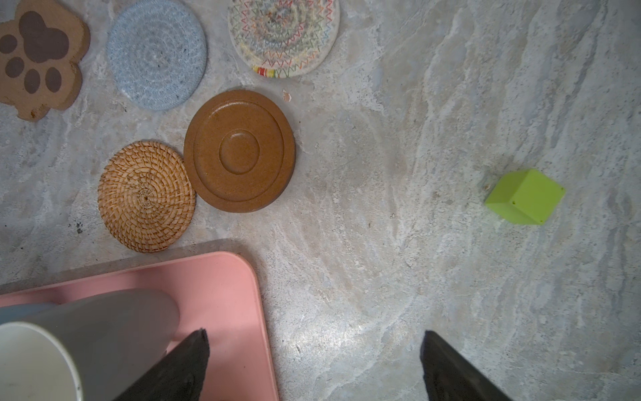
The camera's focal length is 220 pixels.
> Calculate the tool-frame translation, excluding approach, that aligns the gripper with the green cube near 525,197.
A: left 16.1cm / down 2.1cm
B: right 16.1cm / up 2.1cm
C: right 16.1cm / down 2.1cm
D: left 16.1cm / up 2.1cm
B
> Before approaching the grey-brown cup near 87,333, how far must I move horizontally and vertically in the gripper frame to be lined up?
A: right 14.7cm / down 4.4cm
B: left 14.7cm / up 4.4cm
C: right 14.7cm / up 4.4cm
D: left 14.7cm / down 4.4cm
D
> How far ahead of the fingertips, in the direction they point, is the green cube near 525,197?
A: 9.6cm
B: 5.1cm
A
